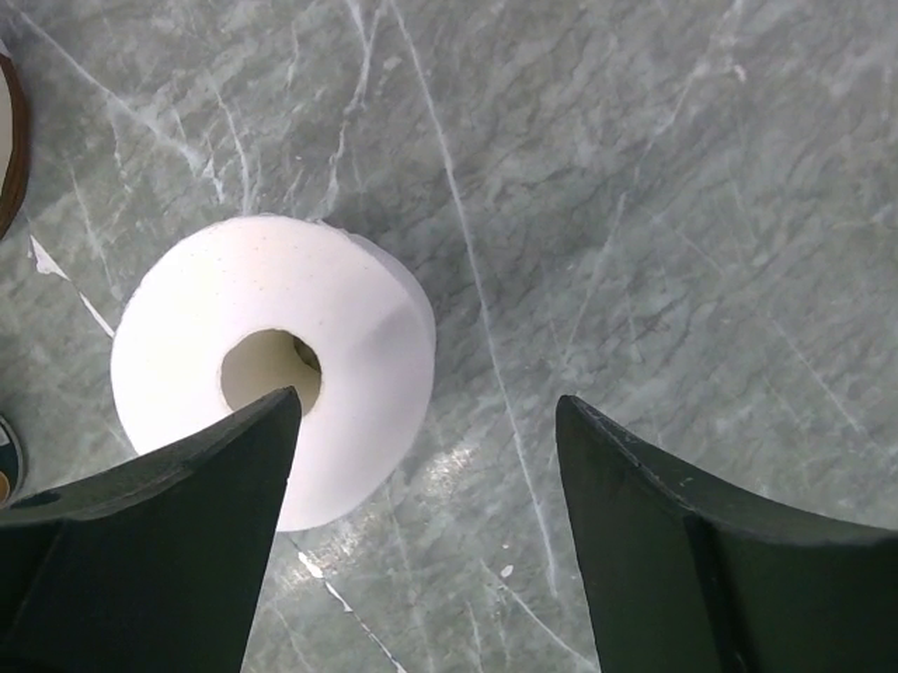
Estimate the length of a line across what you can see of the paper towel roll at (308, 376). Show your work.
Physical size: about 10.5 cm
Edge pixels: (140, 284), (415, 435)
Apparent size = sqrt((415 - 140)^2 + (435 - 284)^2) = 314 px
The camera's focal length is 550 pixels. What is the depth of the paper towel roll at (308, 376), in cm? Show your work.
Distance from the camera = focal length * physical size / apparent size = 550 * 10.5 / 314 = 18.4 cm
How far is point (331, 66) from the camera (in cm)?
27.0
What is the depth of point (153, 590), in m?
0.078
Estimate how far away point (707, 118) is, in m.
0.278
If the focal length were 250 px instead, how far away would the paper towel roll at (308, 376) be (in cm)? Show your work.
Distance from the camera = focal length * physical size / apparent size = 250 * 10.5 / 314 = 8.4 cm
